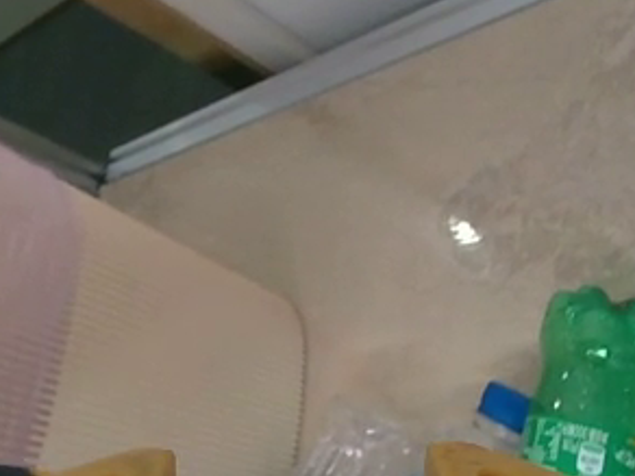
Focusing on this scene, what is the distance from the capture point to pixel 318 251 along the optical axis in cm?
65.7

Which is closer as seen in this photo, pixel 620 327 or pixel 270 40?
pixel 620 327

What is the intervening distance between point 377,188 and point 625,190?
0.637 ft

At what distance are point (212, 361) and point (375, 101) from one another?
249 millimetres

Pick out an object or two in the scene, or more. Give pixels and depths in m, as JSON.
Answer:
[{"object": "green bottle", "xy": [596, 387], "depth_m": 0.414}]

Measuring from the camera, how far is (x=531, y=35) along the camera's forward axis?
582mm

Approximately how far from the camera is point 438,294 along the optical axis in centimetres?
56.5

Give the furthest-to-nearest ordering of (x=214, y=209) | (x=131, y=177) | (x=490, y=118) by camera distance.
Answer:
1. (x=131, y=177)
2. (x=214, y=209)
3. (x=490, y=118)

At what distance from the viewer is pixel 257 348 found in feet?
1.945

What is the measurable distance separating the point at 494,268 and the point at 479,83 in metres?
0.141

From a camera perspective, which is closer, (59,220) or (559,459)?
(559,459)

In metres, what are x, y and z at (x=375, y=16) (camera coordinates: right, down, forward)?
(0.053, -0.206, 0.783)

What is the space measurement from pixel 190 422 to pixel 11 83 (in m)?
3.166

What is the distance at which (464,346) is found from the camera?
536 mm

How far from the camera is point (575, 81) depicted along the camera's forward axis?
545 millimetres

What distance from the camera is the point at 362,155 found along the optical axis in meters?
0.660

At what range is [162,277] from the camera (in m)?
0.541

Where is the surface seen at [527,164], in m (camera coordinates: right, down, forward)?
(0.134, -0.048, 0.549)
